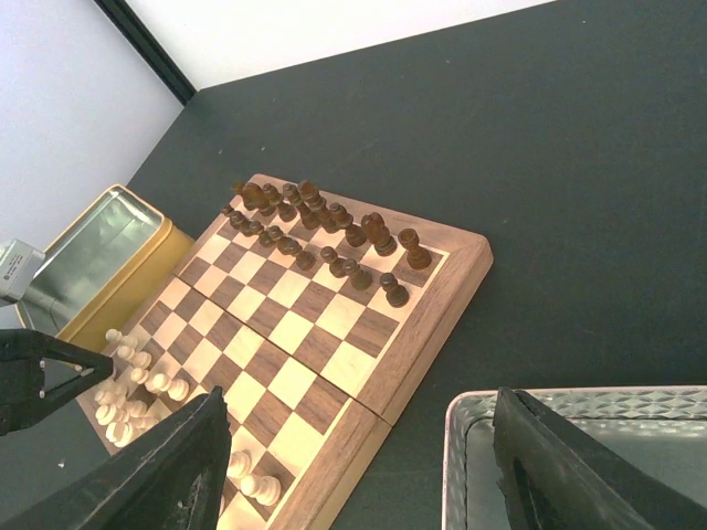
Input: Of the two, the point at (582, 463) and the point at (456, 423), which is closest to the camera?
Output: The point at (582, 463).
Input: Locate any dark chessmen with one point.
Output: (320, 226)
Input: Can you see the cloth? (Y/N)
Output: N.
